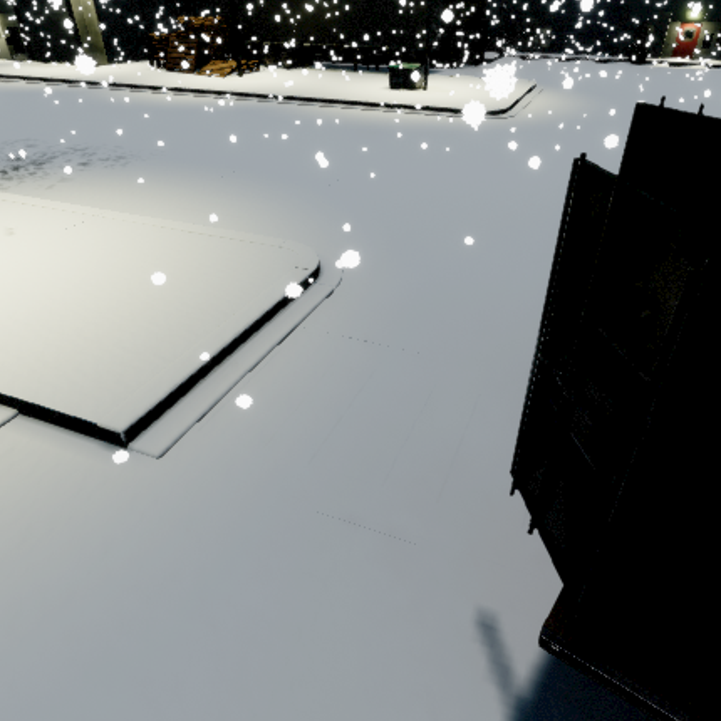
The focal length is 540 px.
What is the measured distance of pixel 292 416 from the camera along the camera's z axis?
6.30 metres

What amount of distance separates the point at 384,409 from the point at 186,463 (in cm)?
227

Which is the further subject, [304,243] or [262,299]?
[304,243]

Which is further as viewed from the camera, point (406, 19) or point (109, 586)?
point (406, 19)

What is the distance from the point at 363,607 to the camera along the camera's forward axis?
4311mm

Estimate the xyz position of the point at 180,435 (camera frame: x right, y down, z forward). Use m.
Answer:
(-1.98, 0.82, 6.01)

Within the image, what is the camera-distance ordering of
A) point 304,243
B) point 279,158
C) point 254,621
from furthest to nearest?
point 279,158 > point 304,243 > point 254,621

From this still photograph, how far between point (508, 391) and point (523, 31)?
4715 centimetres

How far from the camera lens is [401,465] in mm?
5621

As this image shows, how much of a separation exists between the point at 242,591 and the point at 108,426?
2475 mm

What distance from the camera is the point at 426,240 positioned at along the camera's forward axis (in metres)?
10.8

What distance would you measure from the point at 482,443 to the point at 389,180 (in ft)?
33.8

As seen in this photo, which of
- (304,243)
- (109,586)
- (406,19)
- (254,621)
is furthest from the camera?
(406,19)

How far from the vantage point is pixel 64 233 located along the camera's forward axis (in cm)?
1051

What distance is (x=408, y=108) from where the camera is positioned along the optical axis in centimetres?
2281

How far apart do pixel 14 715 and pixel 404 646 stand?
272cm

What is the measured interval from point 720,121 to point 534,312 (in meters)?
5.38

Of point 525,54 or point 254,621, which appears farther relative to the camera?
point 525,54

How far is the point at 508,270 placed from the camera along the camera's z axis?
959 cm

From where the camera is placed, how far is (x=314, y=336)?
7.80m

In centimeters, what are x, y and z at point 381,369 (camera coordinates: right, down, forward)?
(29, 12, 706)

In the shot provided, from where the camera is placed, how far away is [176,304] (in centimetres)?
809

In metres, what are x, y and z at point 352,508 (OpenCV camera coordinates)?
(-0.07, 1.42, 5.14)
